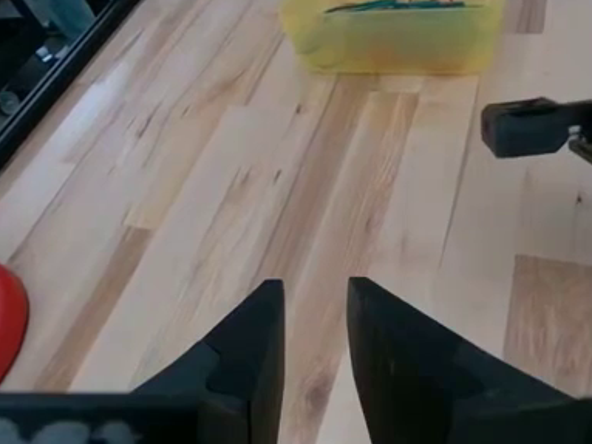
Question: quick check: the point at (x=291, y=416) or the point at (x=288, y=20) closer to cam?
Answer: the point at (x=291, y=416)

Question: quick check: the point at (x=197, y=78) or the point at (x=568, y=313) closer to cam?
Answer: the point at (x=568, y=313)

Question: quick check: the point at (x=246, y=240) or the point at (x=45, y=124) closer to cam?
Answer: the point at (x=246, y=240)

